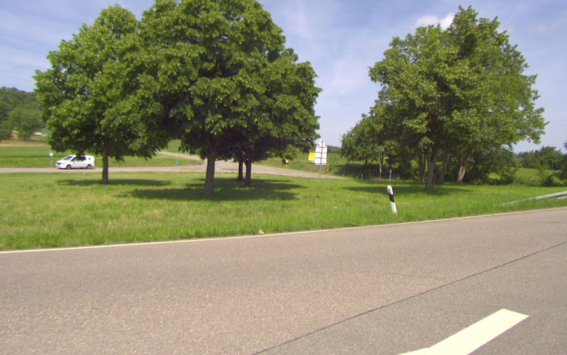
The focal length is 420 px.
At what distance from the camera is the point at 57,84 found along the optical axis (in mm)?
29211

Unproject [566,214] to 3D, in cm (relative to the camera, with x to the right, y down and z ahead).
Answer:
(847, 107, 1316)

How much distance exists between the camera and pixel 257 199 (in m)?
21.6

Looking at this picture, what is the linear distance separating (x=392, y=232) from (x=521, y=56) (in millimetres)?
39851

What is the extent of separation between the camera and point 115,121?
18069 millimetres

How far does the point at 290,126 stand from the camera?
61.6ft

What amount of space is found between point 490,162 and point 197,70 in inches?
2446

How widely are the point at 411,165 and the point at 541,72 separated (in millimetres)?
37073

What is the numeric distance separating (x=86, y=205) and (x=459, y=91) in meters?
20.9

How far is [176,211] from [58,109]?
19.7 metres

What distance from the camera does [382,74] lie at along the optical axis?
27.8 meters

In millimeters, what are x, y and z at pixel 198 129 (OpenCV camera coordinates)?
(-3827, -2054, 18578)

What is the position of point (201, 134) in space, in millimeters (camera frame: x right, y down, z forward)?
(-4019, -2021, 20215)

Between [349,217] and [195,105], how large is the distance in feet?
30.6

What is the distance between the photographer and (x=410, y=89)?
25.4 m

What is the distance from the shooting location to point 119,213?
13.5 metres

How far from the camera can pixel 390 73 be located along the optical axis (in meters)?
27.6

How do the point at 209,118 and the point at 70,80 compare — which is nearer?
the point at 209,118

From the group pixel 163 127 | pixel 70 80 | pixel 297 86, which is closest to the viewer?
pixel 163 127

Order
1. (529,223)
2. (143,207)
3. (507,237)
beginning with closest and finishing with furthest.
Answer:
(507,237), (529,223), (143,207)

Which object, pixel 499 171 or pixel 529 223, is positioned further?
pixel 499 171

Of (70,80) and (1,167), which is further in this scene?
(1,167)

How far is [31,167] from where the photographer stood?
5375 cm
